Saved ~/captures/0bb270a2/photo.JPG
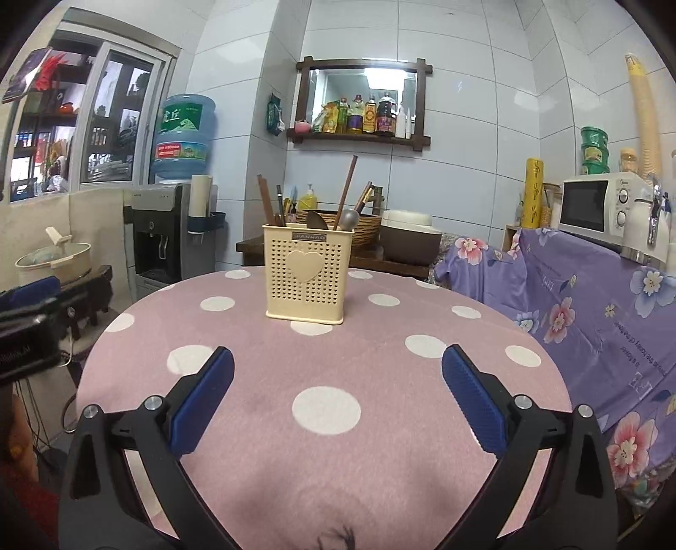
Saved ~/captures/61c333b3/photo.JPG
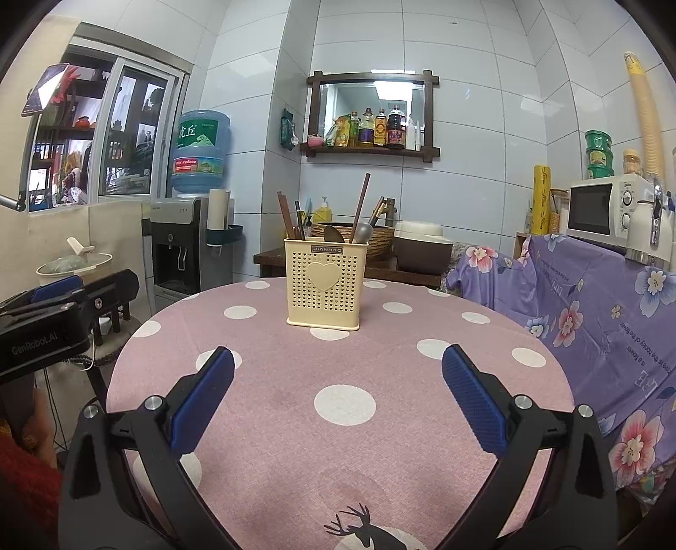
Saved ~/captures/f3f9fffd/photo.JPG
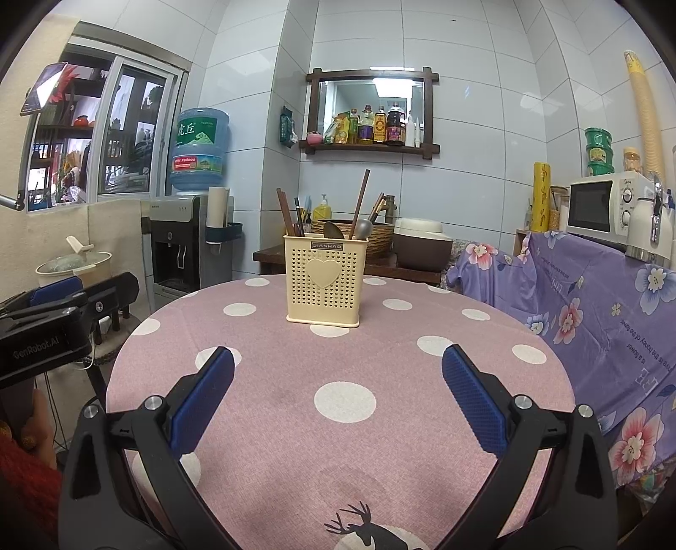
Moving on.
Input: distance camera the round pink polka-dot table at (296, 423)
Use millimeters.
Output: 223
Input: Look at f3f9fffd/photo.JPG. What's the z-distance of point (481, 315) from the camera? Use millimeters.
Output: 514
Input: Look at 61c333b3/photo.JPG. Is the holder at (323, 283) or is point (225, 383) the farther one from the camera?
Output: holder at (323, 283)
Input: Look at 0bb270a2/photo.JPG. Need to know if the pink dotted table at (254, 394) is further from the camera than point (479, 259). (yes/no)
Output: No
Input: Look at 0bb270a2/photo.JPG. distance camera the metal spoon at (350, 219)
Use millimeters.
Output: 418
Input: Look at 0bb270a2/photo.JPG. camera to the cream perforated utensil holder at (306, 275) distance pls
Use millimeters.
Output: 403
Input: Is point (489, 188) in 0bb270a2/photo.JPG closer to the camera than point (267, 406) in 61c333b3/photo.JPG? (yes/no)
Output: No
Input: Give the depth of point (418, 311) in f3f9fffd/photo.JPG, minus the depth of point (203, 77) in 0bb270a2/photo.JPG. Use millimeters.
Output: -390
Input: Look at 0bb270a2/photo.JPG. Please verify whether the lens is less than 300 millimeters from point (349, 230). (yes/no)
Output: No
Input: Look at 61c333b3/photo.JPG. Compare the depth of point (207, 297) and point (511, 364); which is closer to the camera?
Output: point (511, 364)
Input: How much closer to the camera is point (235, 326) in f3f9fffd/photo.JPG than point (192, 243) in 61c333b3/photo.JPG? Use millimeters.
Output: 506
